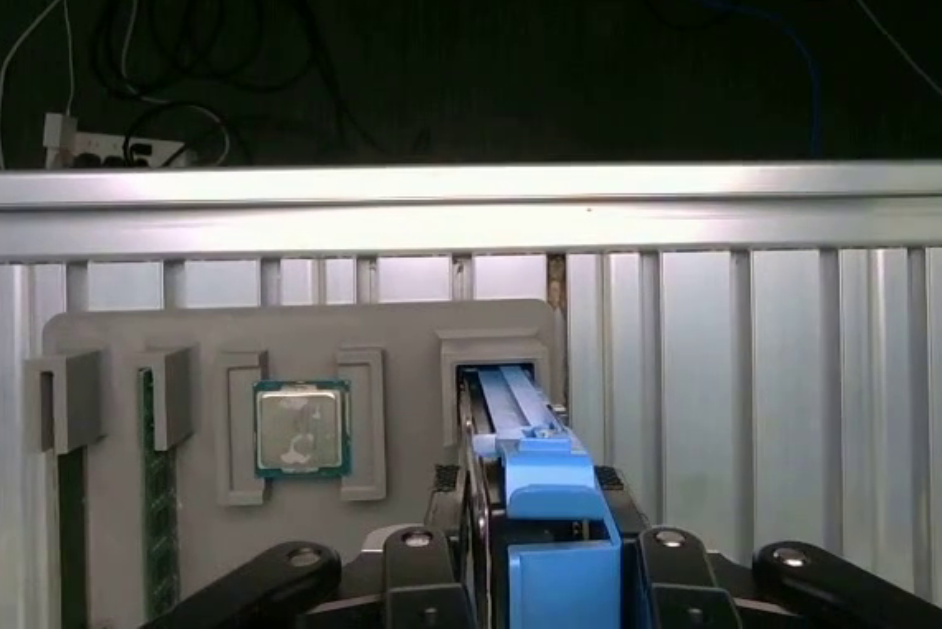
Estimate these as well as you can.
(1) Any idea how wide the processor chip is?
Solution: about 35 mm
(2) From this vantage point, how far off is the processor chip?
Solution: about 249 mm
